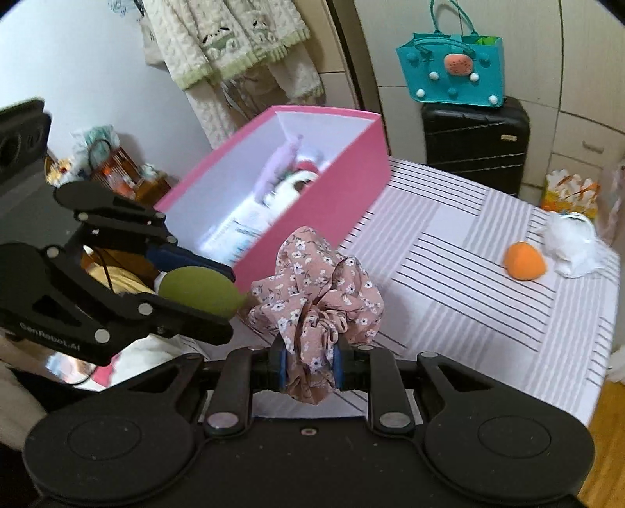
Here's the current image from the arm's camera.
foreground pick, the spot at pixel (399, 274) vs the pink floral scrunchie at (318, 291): The pink floral scrunchie at (318, 291).
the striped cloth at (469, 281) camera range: 0.28 m.
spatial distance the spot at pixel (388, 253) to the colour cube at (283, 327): Not found.
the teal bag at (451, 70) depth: 0.58 m.
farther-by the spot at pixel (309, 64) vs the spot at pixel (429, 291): 0.75 m.
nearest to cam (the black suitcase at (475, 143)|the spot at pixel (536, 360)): The spot at pixel (536, 360).
